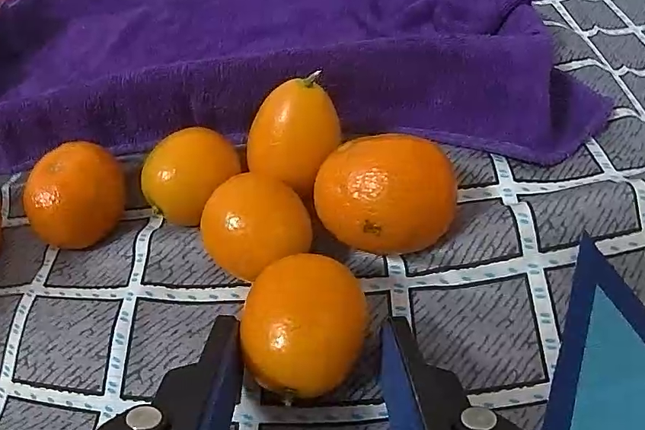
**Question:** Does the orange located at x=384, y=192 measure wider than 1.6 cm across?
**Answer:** yes

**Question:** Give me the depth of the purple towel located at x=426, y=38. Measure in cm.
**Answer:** approx. 15.6 cm

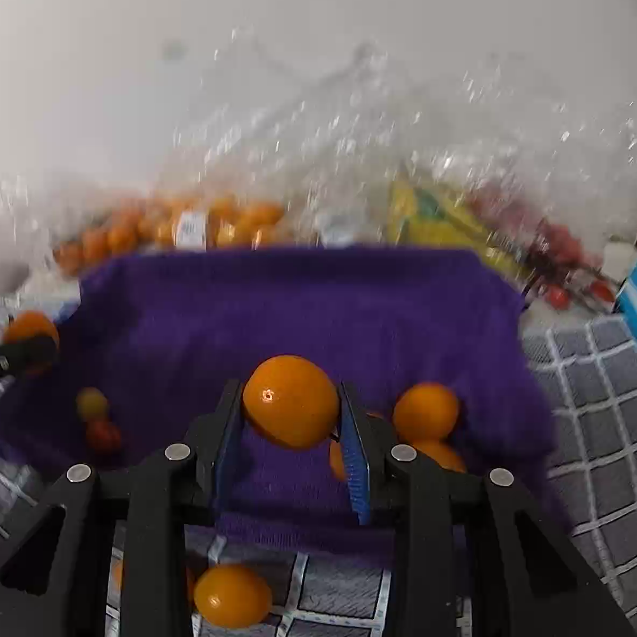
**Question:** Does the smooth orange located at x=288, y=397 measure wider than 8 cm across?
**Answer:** no

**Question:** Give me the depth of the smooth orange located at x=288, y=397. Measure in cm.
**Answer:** approx. 10.1 cm

